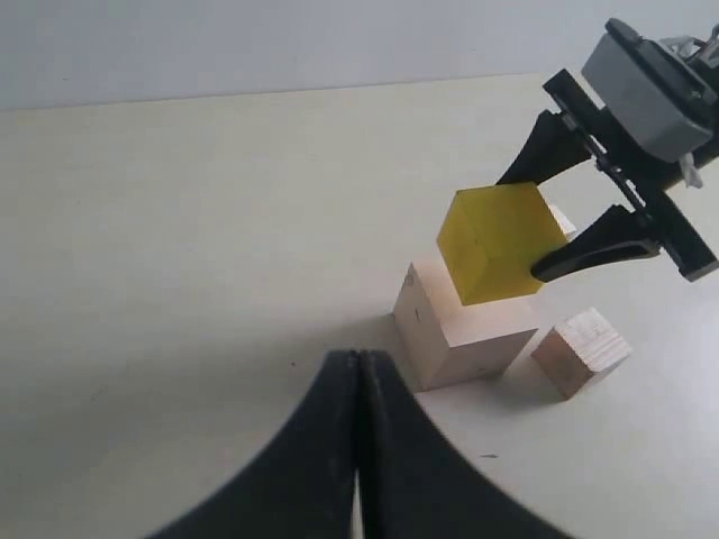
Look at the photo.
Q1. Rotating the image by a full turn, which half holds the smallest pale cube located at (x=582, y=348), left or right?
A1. right

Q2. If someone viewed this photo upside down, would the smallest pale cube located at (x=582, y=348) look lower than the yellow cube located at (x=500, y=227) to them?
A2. no

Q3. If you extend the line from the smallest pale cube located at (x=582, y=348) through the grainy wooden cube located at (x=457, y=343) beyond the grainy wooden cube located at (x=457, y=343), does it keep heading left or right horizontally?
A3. left

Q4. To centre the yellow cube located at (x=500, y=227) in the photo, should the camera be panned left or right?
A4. right

